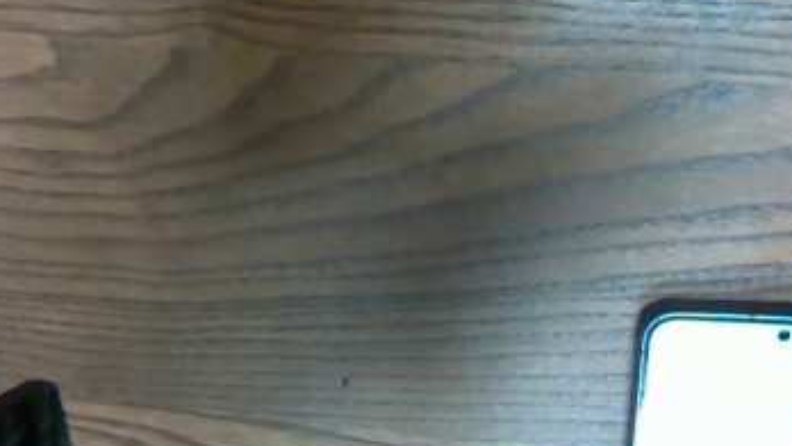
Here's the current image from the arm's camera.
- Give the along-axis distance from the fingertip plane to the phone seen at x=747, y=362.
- About 9.4 cm, forward only.
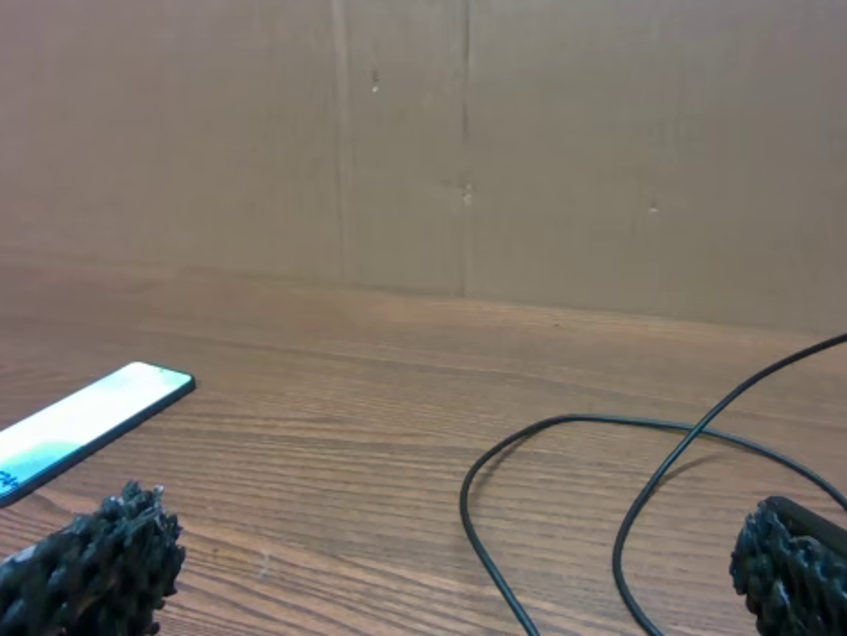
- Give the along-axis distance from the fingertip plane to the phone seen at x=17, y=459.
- About 23.4 cm, forward only.
